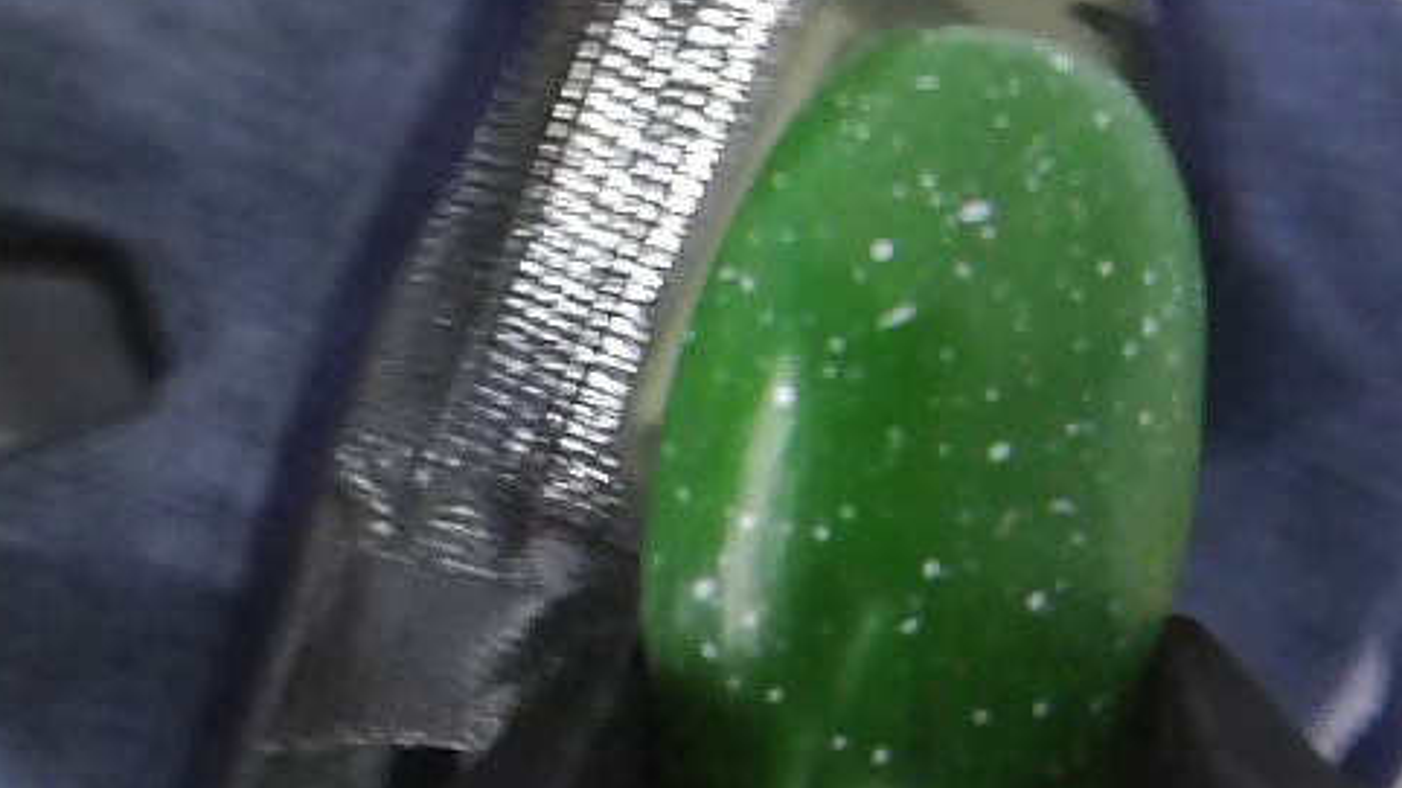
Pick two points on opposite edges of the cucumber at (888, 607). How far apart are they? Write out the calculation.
Physical span ≈ 3.9 cm
Opposite edges: (643, 573), (1152, 645)
Span in the image = sqrt((1152 - 643)^2 + (645 - 573)^2) = 514 px
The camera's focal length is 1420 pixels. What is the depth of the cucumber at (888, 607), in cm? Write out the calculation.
Distance = focal length * physical span / span in the image = 1420 * 3.9 / 514 = 10.8 cm
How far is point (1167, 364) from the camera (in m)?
0.11
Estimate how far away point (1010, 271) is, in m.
0.10
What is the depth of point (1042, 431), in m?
0.10
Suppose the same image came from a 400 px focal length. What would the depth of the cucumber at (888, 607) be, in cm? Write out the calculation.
Distance = focal length * physical span / span in the image = 400 * 3.9 / 514 = 3.0 cm
